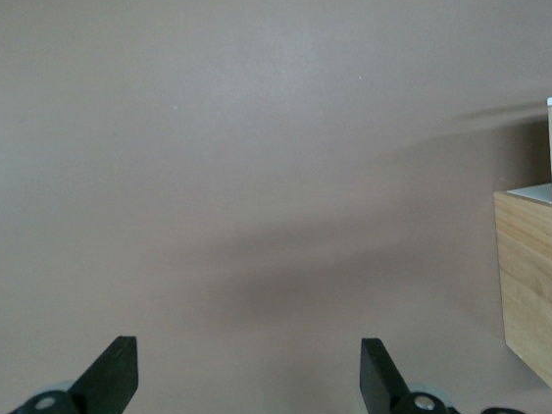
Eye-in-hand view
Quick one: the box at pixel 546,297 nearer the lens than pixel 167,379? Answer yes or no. Yes
